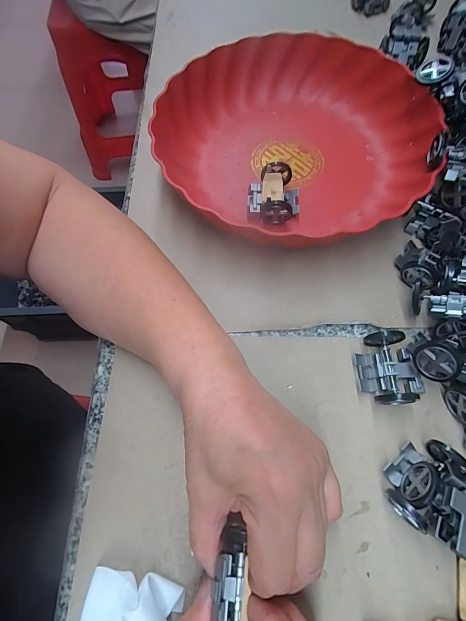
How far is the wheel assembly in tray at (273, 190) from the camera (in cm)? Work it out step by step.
Opposite edges: (273, 161), (273, 224)
True span ≈ 5.6 cm
Apparent span = 224 - 161 = 63 px
Focal length ≈ 330 px
Distance from the camera = focal length * true span / apparent span = 330 * 5.6 / 63 = 29.3 cm
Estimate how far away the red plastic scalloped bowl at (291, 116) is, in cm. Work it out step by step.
Opposite edges: (147, 127), (445, 127)
True span ≈ 28.2 cm
Apparent span = 445 - 147 = 298 px
Distance from the camera = focal length * true span / apparent span = 330 * 28.2 / 298 = 31.2 cm
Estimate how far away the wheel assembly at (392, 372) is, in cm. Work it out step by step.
Opposite edges: (388, 329), (388, 405)
True span ≈ 5.3 cm
Apparent span = 405 - 329 = 76 px
Distance from the camera = focal length * true span / apparent span = 330 * 5.3 / 76 = 23.0 cm
